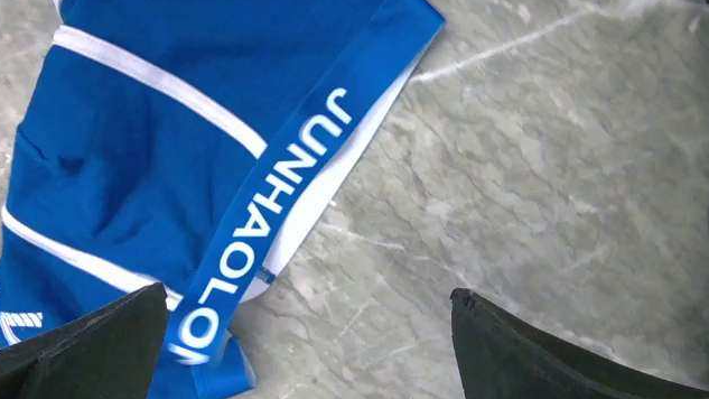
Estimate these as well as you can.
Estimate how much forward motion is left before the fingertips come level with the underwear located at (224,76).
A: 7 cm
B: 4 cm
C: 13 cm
C

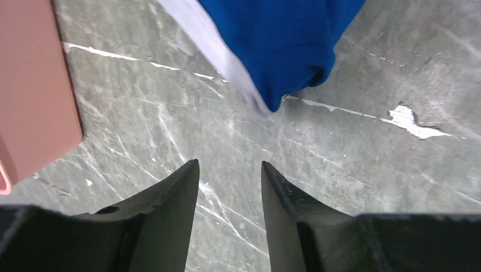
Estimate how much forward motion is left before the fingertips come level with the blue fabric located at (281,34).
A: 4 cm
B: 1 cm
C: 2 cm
A

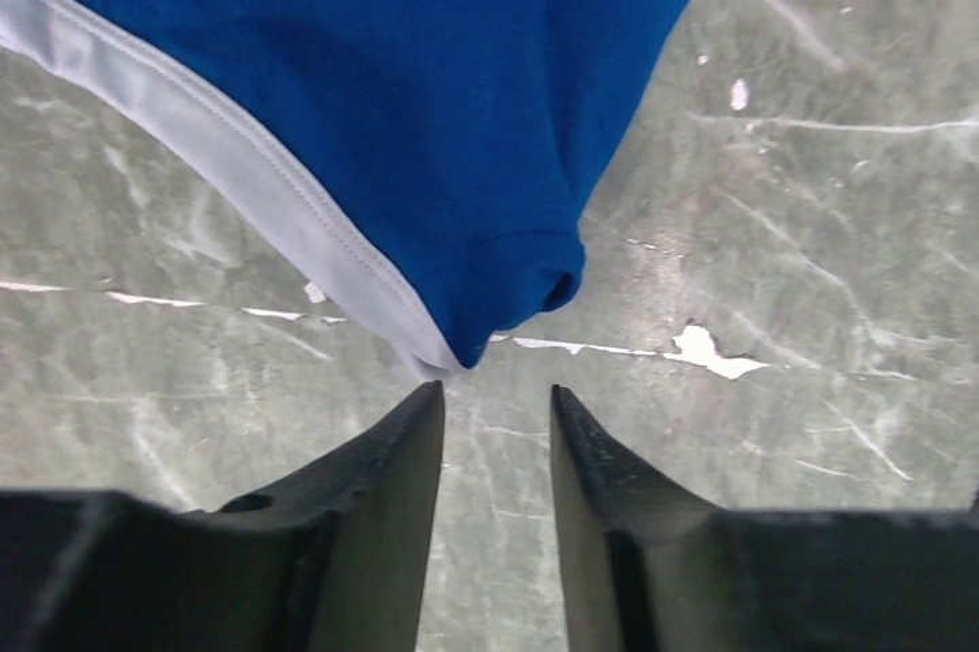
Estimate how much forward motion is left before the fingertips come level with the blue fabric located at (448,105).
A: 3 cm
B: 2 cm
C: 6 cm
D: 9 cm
C

